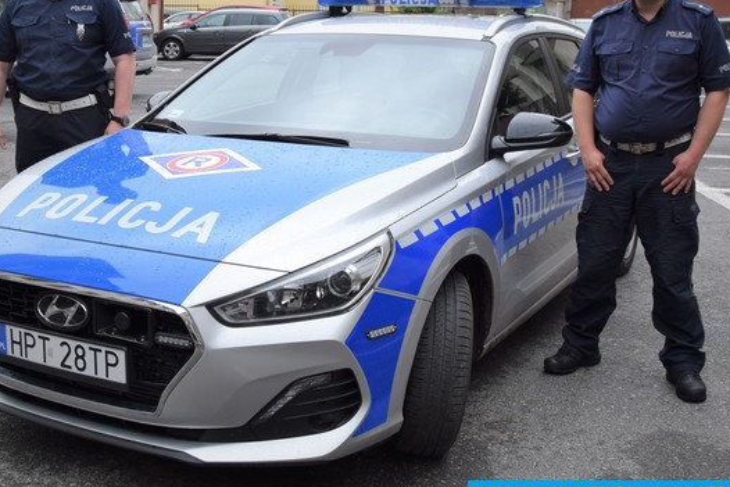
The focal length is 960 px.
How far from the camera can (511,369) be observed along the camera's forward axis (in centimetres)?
442

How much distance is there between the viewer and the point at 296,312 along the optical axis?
9.16ft

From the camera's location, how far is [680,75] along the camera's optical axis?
13.0ft

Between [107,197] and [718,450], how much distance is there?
7.95 ft

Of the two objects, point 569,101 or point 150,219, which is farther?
point 569,101

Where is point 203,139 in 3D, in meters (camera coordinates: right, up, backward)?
(-0.67, 0.43, -3.94)

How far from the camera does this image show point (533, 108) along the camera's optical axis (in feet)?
14.8

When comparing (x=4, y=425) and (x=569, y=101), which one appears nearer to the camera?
(x=4, y=425)

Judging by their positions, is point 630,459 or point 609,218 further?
point 609,218

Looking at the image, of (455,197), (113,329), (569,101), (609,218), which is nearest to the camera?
(113,329)

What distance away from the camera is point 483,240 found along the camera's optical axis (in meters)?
3.60

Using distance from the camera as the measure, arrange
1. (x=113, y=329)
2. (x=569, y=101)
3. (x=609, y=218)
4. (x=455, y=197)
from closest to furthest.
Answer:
(x=113, y=329), (x=455, y=197), (x=609, y=218), (x=569, y=101)

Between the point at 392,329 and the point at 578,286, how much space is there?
166cm

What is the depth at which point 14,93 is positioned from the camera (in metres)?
4.84

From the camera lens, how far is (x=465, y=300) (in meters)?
3.37

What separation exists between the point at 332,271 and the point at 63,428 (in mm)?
1003

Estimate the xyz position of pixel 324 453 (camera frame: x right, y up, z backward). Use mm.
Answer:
(-121, -615, -2849)

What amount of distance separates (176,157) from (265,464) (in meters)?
1.37

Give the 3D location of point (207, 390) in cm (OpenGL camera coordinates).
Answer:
(-45, -42, -277)

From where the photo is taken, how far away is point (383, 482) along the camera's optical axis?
10.8 ft

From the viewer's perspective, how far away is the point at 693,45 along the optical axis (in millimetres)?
3919

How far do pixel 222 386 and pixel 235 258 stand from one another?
0.37m

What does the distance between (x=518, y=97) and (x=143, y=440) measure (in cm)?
234
